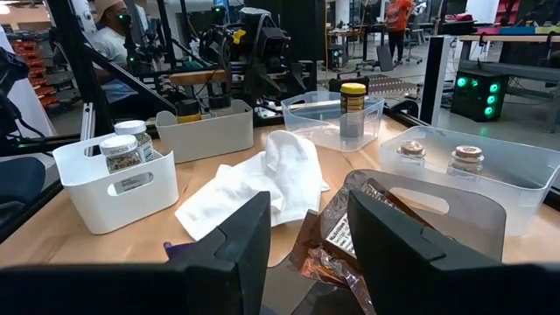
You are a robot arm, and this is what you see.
> Would you say the white-capped jar at <133, 127> is left or right of the gripper?
Easy: left.
> How far away is the white cloth at <281, 171> from the hand's fingertips?
That's about 30.6 cm.
> How much farther forward along the gripper's axis is the white-capped jar at <133, 127> than the fingertips?
Approx. 33.5 cm.
